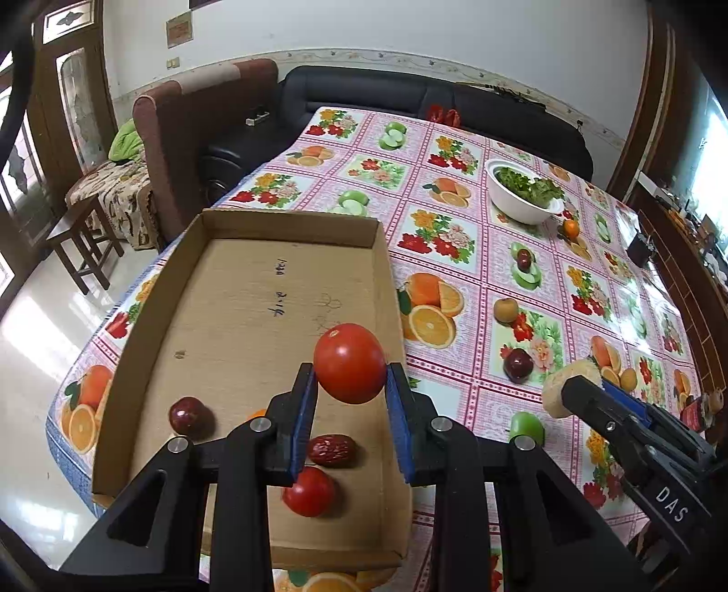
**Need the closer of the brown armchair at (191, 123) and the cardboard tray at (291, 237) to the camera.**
the cardboard tray

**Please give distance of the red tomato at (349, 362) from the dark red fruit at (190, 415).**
13 centimetres

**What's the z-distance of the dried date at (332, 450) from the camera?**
16 centimetres

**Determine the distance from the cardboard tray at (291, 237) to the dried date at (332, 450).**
23 centimetres

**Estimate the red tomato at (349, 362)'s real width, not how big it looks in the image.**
3 centimetres

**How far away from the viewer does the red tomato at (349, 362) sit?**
11 centimetres

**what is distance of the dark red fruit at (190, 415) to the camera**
15 centimetres

